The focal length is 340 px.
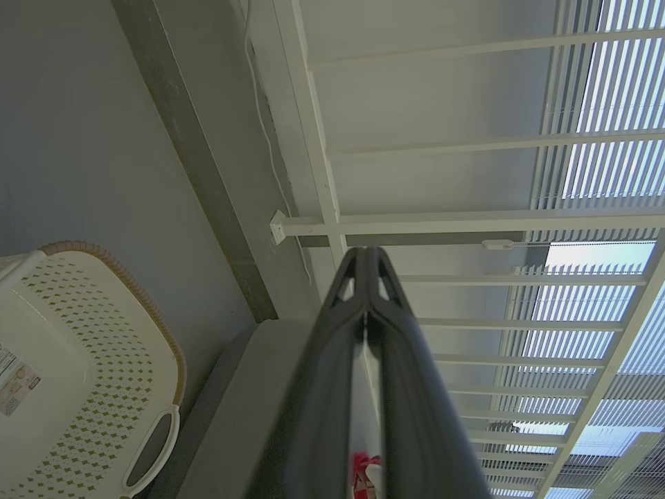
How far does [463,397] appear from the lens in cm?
141.8

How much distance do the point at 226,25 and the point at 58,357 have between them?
687 millimetres

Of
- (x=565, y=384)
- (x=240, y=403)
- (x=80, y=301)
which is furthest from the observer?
(x=565, y=384)

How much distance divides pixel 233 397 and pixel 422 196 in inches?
29.85

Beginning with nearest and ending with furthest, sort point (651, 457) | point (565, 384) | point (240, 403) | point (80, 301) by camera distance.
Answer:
point (80, 301), point (240, 403), point (565, 384), point (651, 457)

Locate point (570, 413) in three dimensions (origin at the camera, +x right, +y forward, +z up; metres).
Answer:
(0.972, 1.320, -0.672)

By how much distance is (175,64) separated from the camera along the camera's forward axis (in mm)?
564

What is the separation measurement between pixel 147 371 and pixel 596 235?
3.557ft

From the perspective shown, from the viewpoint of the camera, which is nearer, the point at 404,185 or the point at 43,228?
the point at 43,228

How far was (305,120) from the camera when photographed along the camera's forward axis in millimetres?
718

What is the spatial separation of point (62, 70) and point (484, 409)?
5.564ft

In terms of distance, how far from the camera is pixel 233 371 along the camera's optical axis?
2.244 feet

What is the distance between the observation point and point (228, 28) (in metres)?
0.72

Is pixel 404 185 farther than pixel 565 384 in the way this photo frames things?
No

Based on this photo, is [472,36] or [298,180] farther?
[298,180]

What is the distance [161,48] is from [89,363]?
0.50m

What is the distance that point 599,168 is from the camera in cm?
76.3

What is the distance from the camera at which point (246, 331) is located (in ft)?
2.53

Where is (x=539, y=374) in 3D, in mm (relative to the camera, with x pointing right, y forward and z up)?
(778, 1230, -472)

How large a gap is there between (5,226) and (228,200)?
1.217ft

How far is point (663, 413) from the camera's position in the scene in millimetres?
1334

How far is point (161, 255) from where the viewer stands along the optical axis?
0.63 meters

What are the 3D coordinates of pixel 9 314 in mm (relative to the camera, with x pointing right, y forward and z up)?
(-375, 401, -75)
